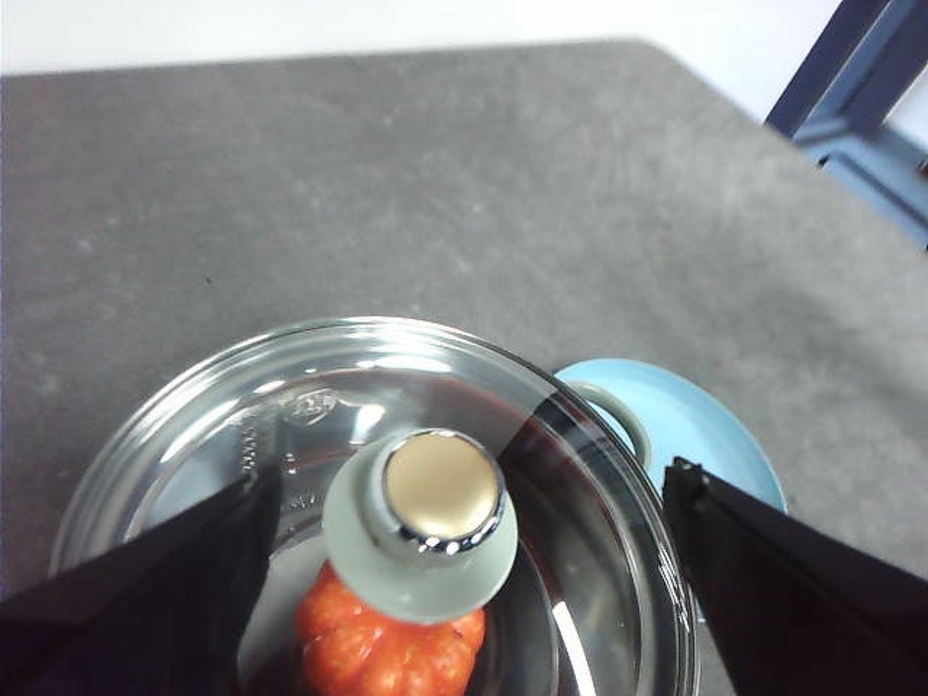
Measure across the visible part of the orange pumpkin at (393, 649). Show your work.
True size ≈ 7.1 cm
Endpoints: (297, 621), (470, 672)
Size in pixels = √((470 - 297)² + (672 - 621)²) = 180 px
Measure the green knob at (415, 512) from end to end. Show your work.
True size ≈ 6.3 cm
Endpoints: (392, 437), (448, 620)
Size in pixels = √((448 - 392)² + (620 - 437)²) = 191 px
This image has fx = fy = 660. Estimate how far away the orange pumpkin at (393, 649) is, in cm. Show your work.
Depth = focal length × true size / size in pixels = 660 × 7.1 / 180 = 26.0 cm
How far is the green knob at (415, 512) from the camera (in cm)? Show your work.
Depth = focal length × true size / size in pixels = 660 × 6.3 / 191 = 21.8 cm
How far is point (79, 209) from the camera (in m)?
0.498
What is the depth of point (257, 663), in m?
0.301
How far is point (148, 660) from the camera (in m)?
0.088
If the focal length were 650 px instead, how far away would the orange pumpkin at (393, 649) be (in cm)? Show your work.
Depth = focal length × true size / size in pixels = 650 × 7.1 / 180 = 25.6 cm
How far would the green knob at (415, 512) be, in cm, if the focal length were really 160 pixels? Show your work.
Depth = focal length × true size / size in pixels = 160 × 6.3 / 191 = 5.3 cm
